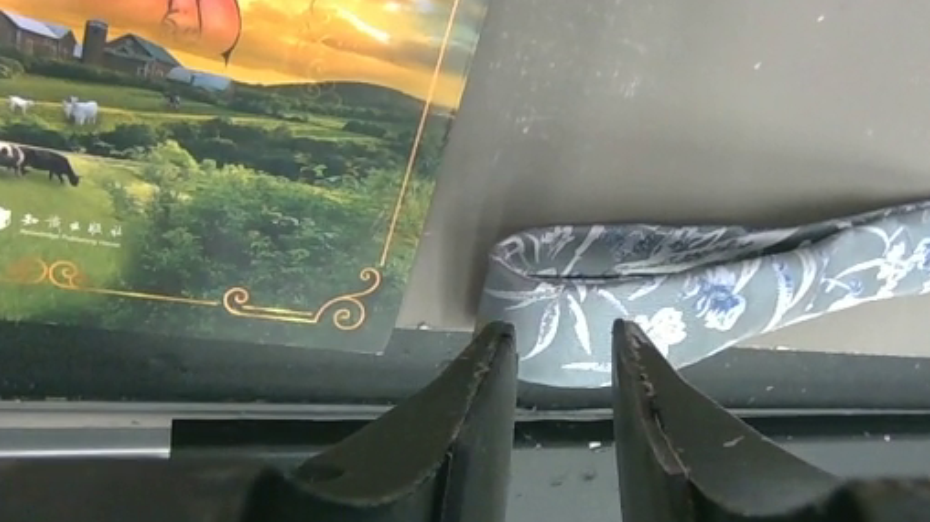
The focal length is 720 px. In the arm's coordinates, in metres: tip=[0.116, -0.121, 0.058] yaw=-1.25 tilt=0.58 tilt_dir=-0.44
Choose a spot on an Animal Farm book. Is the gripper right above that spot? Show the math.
Animal Farm book: pixel (224, 2)
Where the gripper would land: (485, 238)
Gap right in the image ≈ -0.052 m
Gap up in the image ≈ 0.065 m
Image right, in the arm's axes = (cos(yaw), sin(yaw)) = (cos(-1.25), sin(-1.25)) = (0.315, -0.949)
Image up, in the arm's axes = (-sin(yaw), cos(yaw)) = (0.949, 0.315)
Move = gap right * image right + gap up * image up = -0.052 * (0.315, -0.949) + 0.065 * (0.949, 0.315) = (0.045, 0.070) m
New position = tip + move = (0.116, -0.121) + (0.045, 0.070) = (0.161, -0.051) m
Length of the move = sqrt(0.045^2 + 0.070^2) = 0.083 m
Lined up (within 0.02 m)? 0.083 >= 0.02, so no
